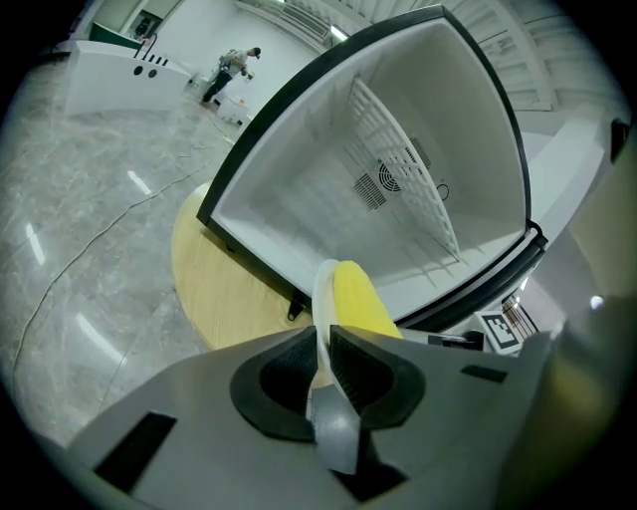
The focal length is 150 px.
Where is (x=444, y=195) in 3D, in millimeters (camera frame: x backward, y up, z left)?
(-330, 160, -341)

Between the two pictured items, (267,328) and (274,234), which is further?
(274,234)

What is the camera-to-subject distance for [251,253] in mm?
214

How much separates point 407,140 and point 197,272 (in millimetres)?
329

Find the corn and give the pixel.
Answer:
[360,302]

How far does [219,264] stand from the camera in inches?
8.20

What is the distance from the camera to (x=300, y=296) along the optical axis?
0.849ft

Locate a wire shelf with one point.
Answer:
(402,184)

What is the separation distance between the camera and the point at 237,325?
0.584 ft

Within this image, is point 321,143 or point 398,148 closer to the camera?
point 398,148

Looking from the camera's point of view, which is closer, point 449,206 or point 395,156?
point 395,156

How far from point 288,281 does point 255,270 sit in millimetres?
66

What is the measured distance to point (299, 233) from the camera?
1.123 feet

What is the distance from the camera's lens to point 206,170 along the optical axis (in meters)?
1.189

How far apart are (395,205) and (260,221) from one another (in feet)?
1.093

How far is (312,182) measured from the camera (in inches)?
13.71

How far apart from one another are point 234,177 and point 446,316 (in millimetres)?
410

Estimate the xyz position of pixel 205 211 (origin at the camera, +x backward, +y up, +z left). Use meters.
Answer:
(-0.179, 0.060, 0.162)

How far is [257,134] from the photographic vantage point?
129 mm
